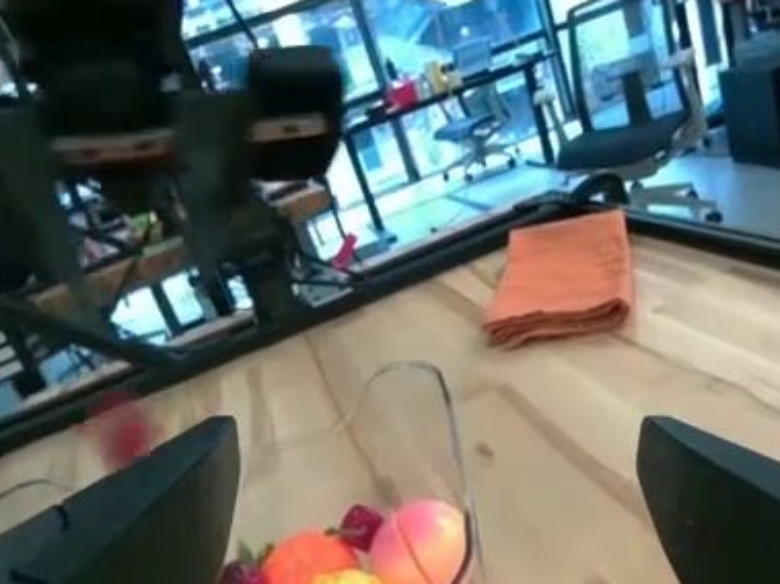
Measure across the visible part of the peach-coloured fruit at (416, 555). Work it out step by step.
Physical span ~ 4.3 cm
Edge pixels: (382, 577), (464, 527)
Apparent span = sqrt((464 - 382)**2 + (577 - 527)**2) = 96 px
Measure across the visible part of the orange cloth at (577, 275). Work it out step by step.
Physical span ~ 12.2 cm
Edge pixels: (496, 290), (630, 266)
Apparent span = sqrt((630 - 496)**2 + (290 - 266)**2) = 136 px
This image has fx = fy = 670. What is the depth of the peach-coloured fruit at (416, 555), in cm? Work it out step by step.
Distance = focal length * physical span / apparent span = 670 * 4.3 / 96 = 30.0 cm
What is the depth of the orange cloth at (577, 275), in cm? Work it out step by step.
Distance = focal length * physical span / apparent span = 670 * 12.2 / 136 = 60.1 cm
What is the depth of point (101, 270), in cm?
172.5
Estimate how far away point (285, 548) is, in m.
0.337
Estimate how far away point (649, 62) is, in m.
3.123
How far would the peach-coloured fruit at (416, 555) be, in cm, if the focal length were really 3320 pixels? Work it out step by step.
Distance = focal length * physical span / apparent span = 3320 * 4.3 / 96 = 148.7 cm
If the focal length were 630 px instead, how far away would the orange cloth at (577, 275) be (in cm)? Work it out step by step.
Distance = focal length * physical span / apparent span = 630 * 12.2 / 136 = 56.5 cm
